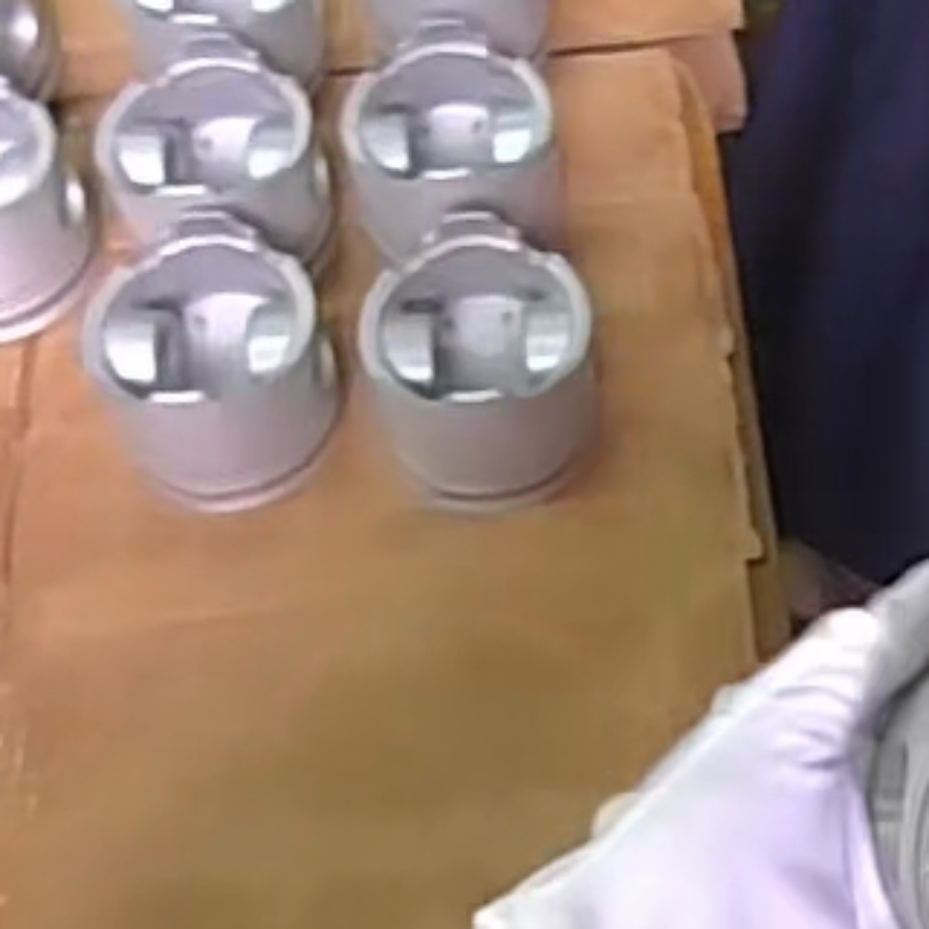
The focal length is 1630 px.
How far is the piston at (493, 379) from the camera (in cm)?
69.2
